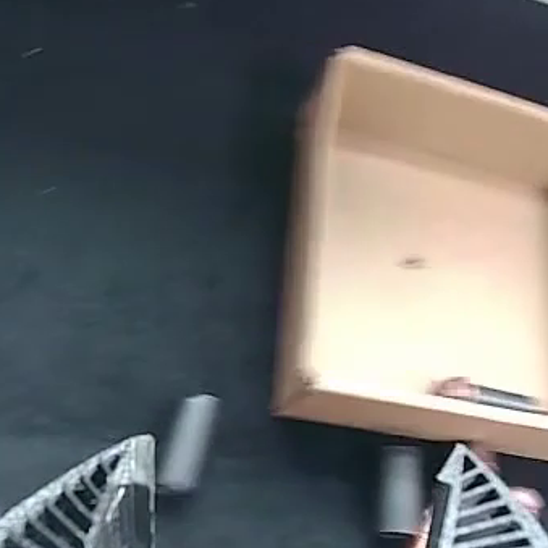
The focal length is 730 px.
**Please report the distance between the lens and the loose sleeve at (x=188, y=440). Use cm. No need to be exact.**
About 27 cm

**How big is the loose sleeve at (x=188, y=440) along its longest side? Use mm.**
About 39 mm

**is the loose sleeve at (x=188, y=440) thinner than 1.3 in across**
Yes

